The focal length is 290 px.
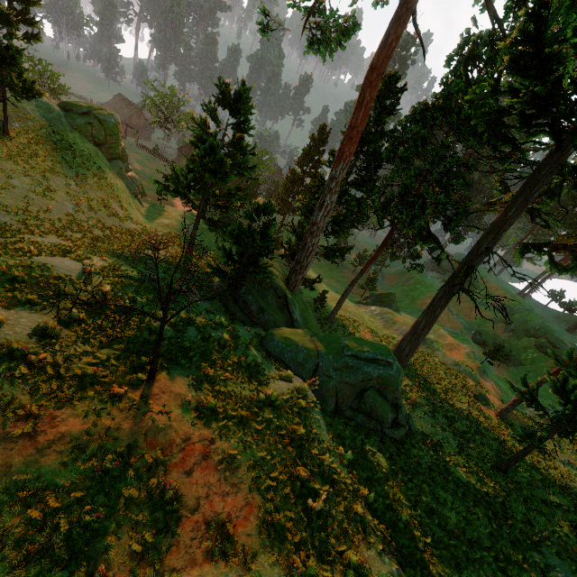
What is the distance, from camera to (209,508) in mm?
6945

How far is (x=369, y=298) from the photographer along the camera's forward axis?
47188 mm

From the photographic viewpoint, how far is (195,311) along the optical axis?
602 inches

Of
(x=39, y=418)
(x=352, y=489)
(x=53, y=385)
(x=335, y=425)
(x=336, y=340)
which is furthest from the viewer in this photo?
(x=336, y=340)

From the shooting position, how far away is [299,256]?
24.2m

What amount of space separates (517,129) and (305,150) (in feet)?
125

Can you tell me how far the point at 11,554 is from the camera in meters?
5.02

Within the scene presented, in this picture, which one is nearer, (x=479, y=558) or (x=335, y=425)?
(x=479, y=558)

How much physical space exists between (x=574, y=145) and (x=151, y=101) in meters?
69.7

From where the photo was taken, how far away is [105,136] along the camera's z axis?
33.8 meters

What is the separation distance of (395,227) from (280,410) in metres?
25.2

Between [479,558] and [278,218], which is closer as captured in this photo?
[479,558]

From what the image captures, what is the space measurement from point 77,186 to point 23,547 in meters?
29.7

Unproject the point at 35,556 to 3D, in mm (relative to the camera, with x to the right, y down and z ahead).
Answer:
(-4499, 4772, 5133)

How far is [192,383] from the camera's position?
9.65 m

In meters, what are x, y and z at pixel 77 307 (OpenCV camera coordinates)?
(-8.16, 0.75, 11.13)

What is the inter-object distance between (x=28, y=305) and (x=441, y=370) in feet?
116

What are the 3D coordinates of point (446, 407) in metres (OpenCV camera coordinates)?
(13.20, 9.89, 24.06)

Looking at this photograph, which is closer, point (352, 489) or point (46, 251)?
point (352, 489)

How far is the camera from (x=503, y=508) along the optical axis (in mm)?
14344

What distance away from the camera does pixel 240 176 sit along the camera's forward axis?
86.7 feet

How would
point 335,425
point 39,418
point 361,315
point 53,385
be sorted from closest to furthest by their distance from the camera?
point 39,418 < point 53,385 < point 335,425 < point 361,315

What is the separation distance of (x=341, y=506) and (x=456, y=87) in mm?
28717
